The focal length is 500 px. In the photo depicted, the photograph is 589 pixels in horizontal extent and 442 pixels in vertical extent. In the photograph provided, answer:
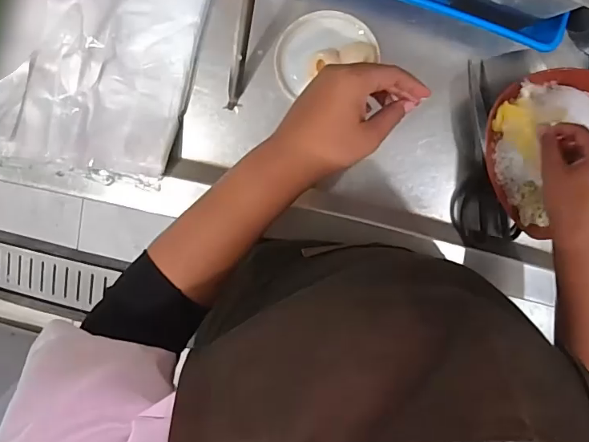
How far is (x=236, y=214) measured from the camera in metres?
0.335

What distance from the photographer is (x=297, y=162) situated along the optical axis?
0.339m

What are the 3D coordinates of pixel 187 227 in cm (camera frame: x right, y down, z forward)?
(-7.6, 0.3, 34.7)

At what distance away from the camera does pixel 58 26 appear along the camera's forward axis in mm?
470

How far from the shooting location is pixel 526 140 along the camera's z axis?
1.401ft

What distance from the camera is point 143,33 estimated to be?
480mm

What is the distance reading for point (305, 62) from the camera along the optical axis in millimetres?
481

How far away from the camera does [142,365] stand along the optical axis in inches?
11.10

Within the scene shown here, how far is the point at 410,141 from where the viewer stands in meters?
0.506

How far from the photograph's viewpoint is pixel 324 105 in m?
0.339
